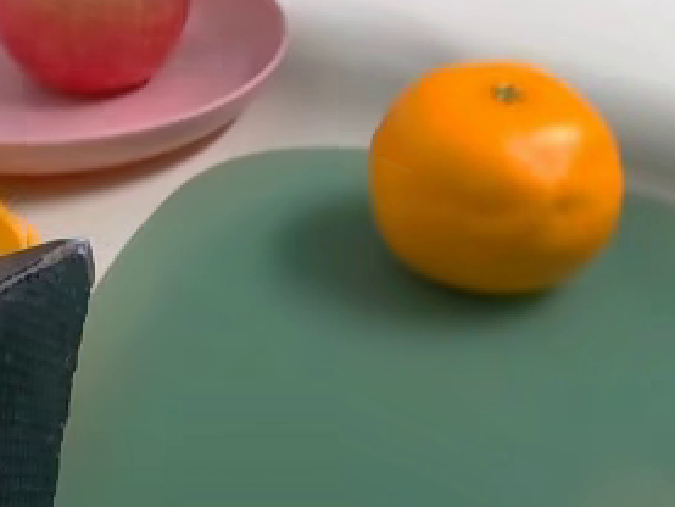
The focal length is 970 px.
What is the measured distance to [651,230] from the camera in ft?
1.06

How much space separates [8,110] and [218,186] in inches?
3.56

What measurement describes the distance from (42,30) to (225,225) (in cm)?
9.9

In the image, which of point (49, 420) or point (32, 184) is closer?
point (49, 420)

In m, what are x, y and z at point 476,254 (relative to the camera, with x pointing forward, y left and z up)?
(0.272, -0.039, 0.000)

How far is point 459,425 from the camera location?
9.74 inches

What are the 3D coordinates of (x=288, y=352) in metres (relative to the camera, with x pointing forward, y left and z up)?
(0.265, 0.013, -0.027)

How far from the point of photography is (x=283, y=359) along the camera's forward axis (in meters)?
0.26

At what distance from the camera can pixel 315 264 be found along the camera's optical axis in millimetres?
297

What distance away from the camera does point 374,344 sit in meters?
0.27

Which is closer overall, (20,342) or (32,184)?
(20,342)

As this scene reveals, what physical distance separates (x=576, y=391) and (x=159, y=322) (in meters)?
0.12

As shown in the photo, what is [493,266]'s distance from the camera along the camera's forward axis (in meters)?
0.27

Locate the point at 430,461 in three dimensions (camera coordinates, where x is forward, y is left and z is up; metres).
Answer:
(0.238, -0.022, -0.051)

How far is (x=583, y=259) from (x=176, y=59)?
0.19 m

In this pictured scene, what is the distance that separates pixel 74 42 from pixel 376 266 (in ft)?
0.45

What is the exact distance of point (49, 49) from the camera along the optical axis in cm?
33.8

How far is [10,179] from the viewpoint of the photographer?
327mm

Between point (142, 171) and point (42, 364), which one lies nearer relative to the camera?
point (42, 364)

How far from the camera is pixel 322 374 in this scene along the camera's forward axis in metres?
0.26
